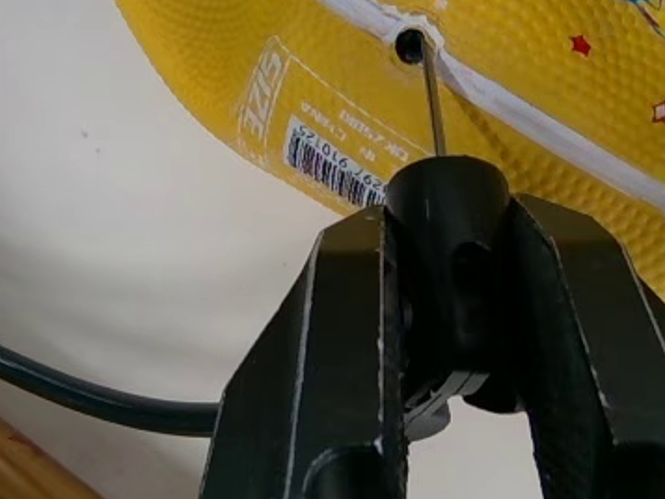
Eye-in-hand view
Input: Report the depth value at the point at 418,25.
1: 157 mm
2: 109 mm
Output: 2
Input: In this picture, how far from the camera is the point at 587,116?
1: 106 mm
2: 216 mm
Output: 1
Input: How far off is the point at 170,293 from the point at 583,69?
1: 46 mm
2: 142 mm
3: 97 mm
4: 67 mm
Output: 2
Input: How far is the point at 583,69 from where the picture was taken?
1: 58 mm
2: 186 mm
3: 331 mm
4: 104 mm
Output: 4
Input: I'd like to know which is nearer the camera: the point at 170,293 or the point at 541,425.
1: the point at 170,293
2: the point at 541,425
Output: 2
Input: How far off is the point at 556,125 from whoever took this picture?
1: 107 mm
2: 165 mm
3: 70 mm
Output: 1
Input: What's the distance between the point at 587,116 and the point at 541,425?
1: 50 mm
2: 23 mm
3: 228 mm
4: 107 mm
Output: 1
